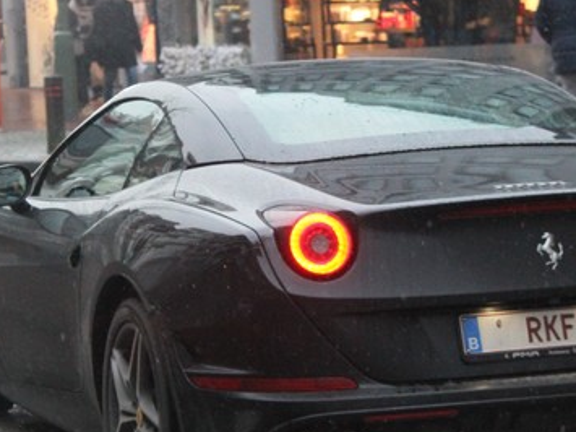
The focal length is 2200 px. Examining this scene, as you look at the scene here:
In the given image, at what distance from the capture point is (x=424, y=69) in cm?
702

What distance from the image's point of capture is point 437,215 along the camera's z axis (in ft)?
18.6

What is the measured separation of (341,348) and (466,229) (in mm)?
458

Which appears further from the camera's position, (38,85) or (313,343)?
(38,85)

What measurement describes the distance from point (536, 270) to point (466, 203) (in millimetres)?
254

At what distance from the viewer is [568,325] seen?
5.71 meters

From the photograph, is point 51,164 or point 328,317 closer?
point 328,317

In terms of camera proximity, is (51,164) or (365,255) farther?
(51,164)

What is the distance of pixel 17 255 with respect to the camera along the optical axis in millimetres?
7395

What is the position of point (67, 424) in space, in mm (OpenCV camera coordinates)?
(-716, 677, 7147)

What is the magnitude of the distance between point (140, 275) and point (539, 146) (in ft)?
3.93

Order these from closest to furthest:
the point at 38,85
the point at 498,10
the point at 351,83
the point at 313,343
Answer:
the point at 313,343
the point at 351,83
the point at 498,10
the point at 38,85

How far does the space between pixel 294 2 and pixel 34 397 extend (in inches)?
977

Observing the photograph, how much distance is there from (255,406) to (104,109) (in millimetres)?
2085

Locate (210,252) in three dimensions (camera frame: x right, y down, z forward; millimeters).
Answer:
(-204, 96, 5764)

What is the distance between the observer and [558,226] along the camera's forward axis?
5750 mm

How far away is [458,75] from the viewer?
22.7 feet

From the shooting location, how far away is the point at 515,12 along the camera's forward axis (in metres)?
29.5

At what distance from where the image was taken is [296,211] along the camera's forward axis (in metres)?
5.67

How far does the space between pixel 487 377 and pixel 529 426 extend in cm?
17

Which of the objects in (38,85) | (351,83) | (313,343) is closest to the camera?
(313,343)

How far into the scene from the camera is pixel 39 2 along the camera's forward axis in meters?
47.2

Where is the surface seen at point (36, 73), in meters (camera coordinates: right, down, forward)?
(-5.42, -3.06, 47.49)
